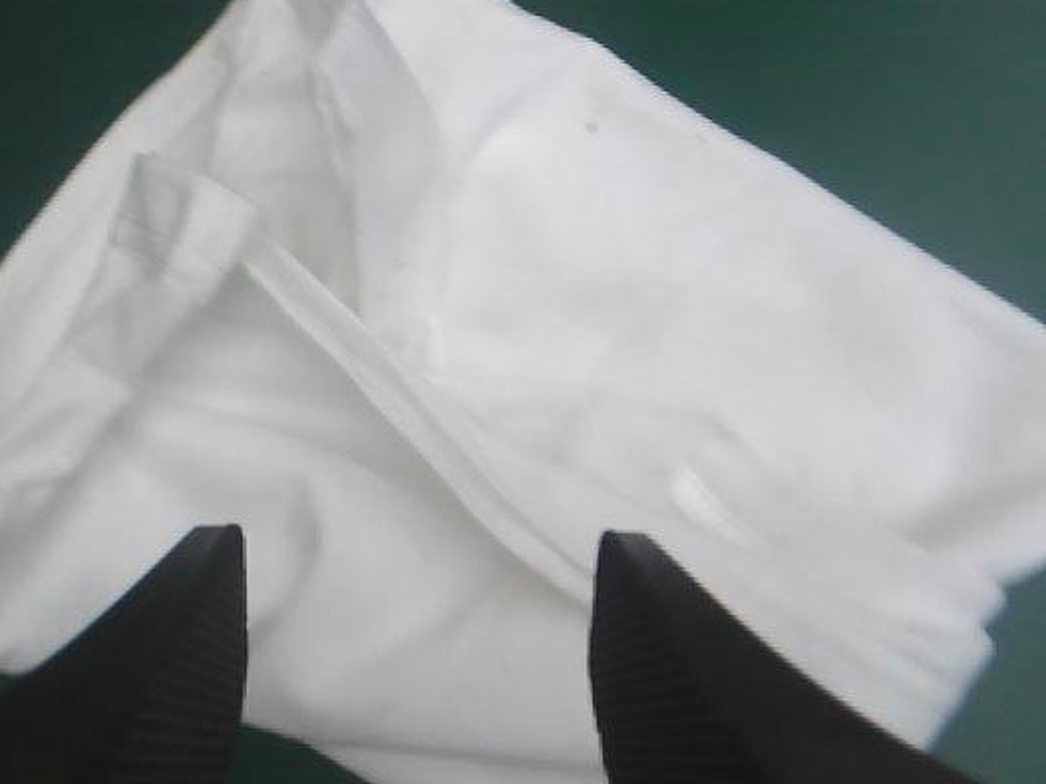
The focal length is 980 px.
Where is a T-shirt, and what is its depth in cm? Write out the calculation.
Position in the image: (569, 367)
Endpoints: (305, 741), (697, 115)
Size in pixels = √((697 - 305)² + (741 - 115)²) = 739 px
Actual size ≈ 19.5 cm
Distance = focal length · actual size / size in pixels = 980 · 19.5 / 739 = 25.9 cm
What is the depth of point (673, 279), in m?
0.249
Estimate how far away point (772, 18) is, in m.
0.264
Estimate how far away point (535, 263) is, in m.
0.262
